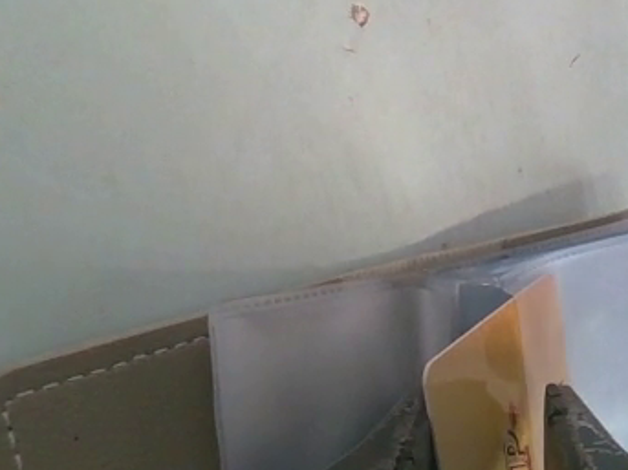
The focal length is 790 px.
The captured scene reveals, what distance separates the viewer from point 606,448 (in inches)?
3.92

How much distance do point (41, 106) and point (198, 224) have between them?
26 millimetres

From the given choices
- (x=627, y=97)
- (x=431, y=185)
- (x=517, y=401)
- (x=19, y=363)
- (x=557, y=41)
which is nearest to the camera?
(x=19, y=363)

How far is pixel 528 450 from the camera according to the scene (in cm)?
13.5

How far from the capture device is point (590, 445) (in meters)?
0.101

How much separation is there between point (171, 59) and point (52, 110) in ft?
0.063

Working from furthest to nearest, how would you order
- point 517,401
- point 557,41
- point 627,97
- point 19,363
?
point 627,97 > point 557,41 > point 517,401 > point 19,363

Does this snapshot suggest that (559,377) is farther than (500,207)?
No

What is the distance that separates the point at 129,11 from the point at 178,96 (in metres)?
0.012

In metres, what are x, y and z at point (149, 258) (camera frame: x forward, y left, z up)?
(0.118, 0.022, -0.004)

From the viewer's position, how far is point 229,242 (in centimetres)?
12.7

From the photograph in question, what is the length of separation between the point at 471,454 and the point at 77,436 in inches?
2.32

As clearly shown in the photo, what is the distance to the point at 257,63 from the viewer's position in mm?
132

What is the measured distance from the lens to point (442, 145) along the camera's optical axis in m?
0.159

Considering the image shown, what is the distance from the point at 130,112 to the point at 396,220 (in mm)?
53

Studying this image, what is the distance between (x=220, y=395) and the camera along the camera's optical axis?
0.122 meters

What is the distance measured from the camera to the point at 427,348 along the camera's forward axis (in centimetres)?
13.8

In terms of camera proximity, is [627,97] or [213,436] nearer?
[213,436]

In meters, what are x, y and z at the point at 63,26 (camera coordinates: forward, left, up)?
(0.113, 0.031, 0.026)

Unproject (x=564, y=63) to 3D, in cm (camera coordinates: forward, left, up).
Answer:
(19.1, -6.2, 4.3)

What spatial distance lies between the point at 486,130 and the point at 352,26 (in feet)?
0.134

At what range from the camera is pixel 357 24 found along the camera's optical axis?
14.6 centimetres

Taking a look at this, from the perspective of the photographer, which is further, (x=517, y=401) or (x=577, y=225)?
(x=577, y=225)
